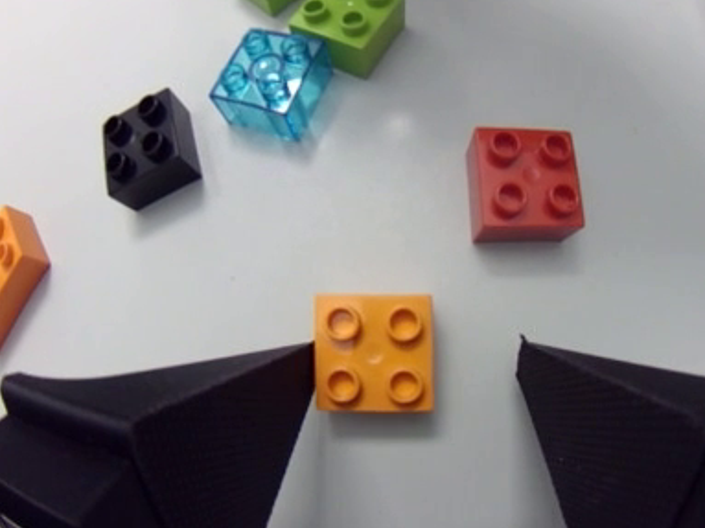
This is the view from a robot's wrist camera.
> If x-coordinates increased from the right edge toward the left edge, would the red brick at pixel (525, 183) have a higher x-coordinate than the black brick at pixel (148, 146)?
No.
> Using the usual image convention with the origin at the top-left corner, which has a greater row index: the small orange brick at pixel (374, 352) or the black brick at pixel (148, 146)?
The small orange brick.
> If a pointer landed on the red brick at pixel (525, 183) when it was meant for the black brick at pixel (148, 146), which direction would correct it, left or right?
Left.
